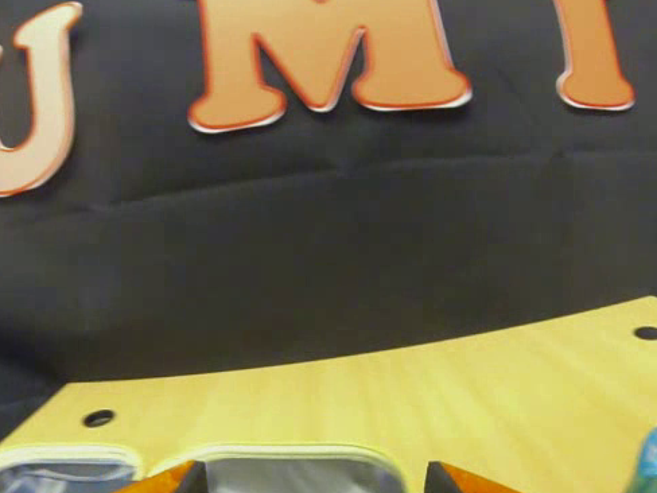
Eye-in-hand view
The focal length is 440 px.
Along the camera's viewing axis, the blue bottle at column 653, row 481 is 6.5in out.
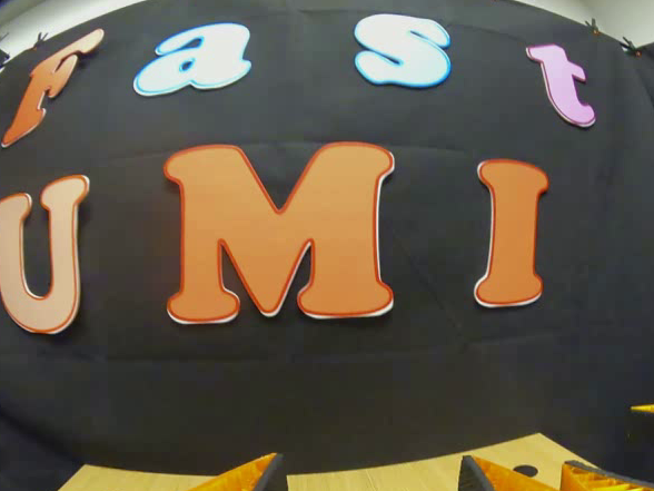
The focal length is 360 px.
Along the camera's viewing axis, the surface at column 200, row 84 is 23.1in out.
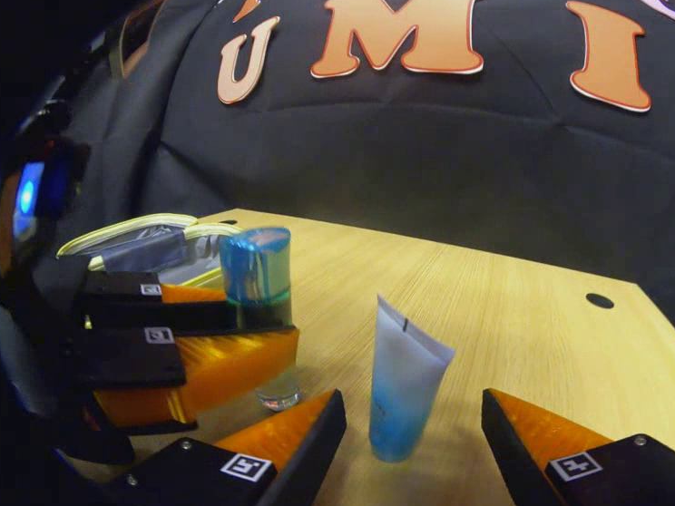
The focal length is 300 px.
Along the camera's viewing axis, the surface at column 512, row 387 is 7.8in out.
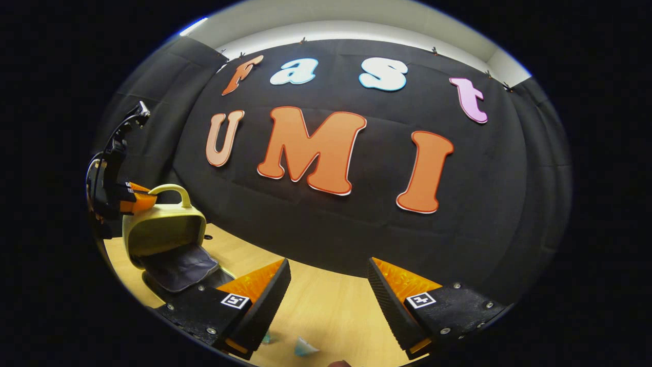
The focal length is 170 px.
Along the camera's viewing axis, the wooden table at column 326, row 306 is 14.9in out.
